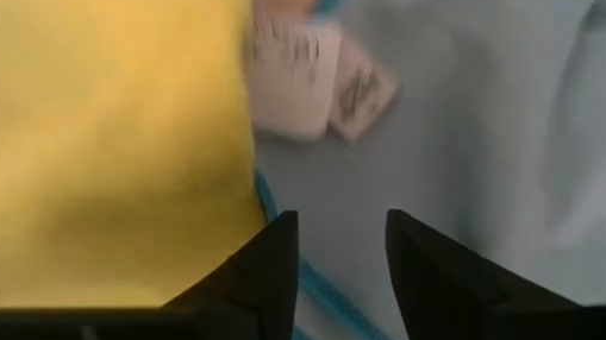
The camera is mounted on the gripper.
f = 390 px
Between the surface at (380,42) and the surface at (191,143), the lens is nearest to the surface at (191,143).
From where the picture was taken, the surface at (133,174) is about 96 millimetres away.
Between the yellow towel at (80,124) and the surface at (497,67), the lens is nearest to the yellow towel at (80,124).
In this image, the depth of the surface at (579,92) is roughly 132 millimetres.
The range from the camera to the surface at (83,16) is 94 millimetres.
The distance of the surface at (375,42) from the yellow towel at (80,124) is about 92 millimetres.
In this image, the depth of the surface at (375,42) is roughly 129 millimetres.
